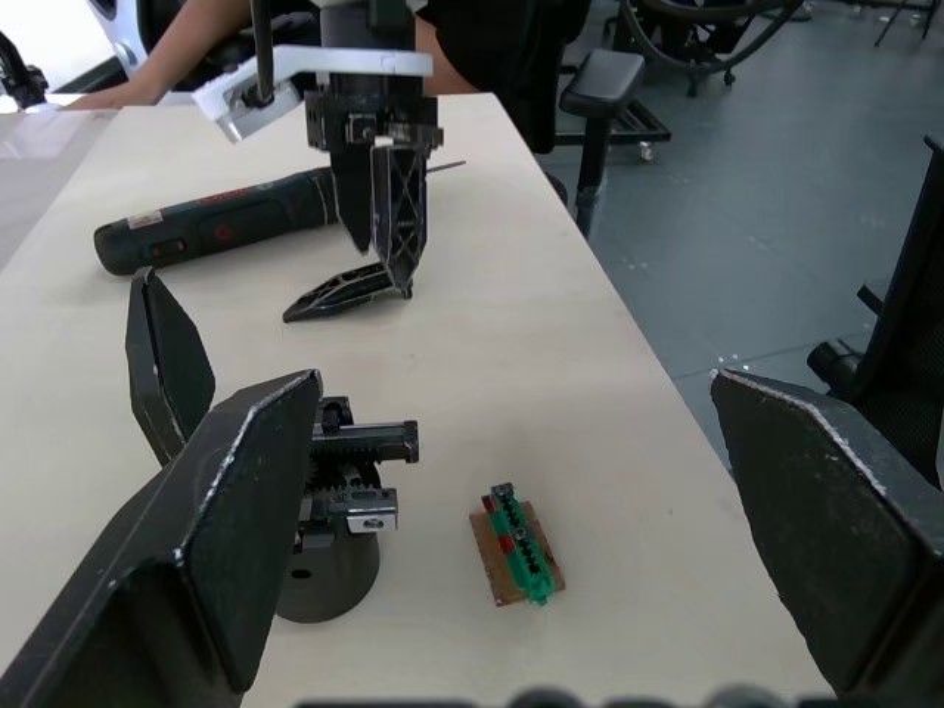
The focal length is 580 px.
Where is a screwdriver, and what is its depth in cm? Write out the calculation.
Location: (165, 236)
Opposite edges: (209, 196), (223, 251)
Apparent span = √((223 - 209)² + (251 - 196)²) = 57 px
Physical span ≈ 3.5 cm
Distance from the camera = focal length · physical span / apparent span = 580 · 3.5 / 57 = 35.6 cm
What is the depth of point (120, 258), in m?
0.353
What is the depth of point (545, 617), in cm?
21.3
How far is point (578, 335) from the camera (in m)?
0.336
